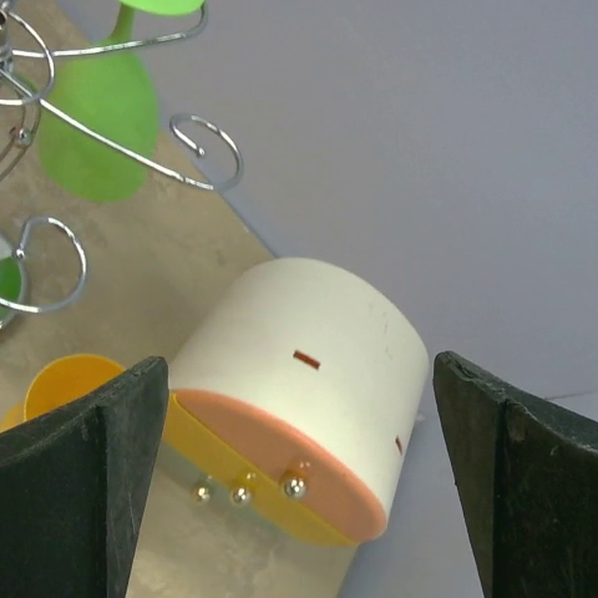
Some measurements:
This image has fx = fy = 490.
Along the gripper's forward direction, how far do the fingertips have left to the green stem? I'd say 22.6 centimetres.
Could you work out how far sideways the hand has to go to line up with the green stem? 10.5 centimetres left to line up with the green stem.
